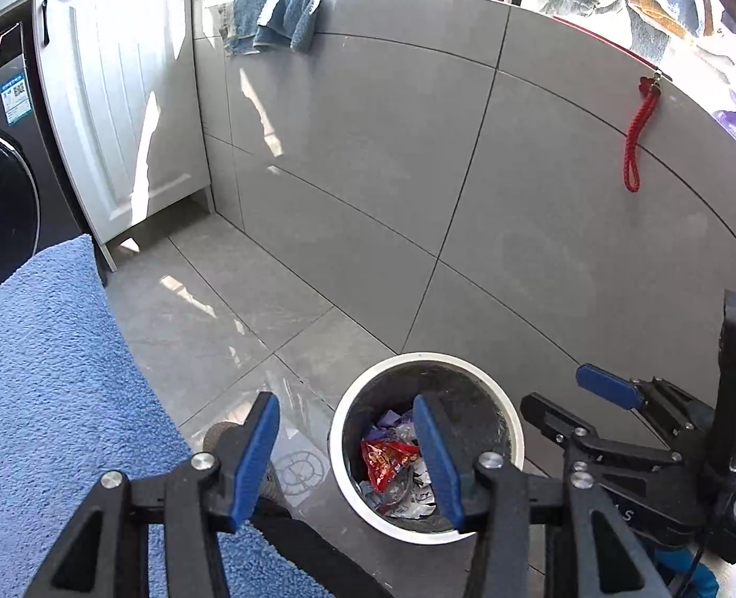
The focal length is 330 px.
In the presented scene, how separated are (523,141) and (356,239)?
1.217 feet

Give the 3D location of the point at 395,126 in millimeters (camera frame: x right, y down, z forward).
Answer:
(41, -241, 407)

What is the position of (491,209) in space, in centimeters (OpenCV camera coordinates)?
(16.1, -11.6, 38.9)

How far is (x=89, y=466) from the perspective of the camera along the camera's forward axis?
108 mm

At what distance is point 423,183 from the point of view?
17.18 inches

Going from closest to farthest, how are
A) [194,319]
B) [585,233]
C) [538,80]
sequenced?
[538,80], [585,233], [194,319]

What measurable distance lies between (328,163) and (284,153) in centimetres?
13.2

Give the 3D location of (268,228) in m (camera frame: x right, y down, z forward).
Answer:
(-0.262, -0.190, 0.822)

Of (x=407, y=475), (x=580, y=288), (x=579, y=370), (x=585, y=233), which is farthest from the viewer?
(x=407, y=475)

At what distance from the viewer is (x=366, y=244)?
597mm

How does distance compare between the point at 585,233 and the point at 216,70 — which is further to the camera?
the point at 216,70

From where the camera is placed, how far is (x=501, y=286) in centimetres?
44.4

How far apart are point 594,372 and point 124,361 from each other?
1.048 ft

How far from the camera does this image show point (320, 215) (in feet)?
2.102

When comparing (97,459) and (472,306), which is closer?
(97,459)

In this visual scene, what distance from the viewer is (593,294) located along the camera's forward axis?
1.112ft

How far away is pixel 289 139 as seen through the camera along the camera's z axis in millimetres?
567

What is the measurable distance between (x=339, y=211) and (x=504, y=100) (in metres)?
0.372

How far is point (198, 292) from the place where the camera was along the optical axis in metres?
0.783

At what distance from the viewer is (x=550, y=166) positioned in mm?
300

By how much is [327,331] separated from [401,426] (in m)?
0.352

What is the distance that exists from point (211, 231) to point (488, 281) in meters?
0.853

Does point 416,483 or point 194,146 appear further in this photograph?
point 194,146
